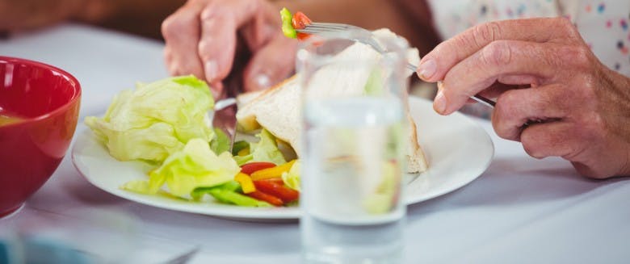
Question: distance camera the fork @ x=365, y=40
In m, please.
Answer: Around 0.699 metres.

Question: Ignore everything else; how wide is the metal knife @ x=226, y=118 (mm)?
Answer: Around 16 millimetres, I'd say.

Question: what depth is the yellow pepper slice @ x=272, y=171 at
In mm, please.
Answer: 698 millimetres from the camera.

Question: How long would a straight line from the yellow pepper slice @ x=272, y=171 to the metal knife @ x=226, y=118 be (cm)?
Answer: My estimate is 14.0 centimetres.

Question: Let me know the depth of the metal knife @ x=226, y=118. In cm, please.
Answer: It's 82.8 centimetres away.

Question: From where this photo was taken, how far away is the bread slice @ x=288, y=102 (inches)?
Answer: Estimated at 31.2 inches.

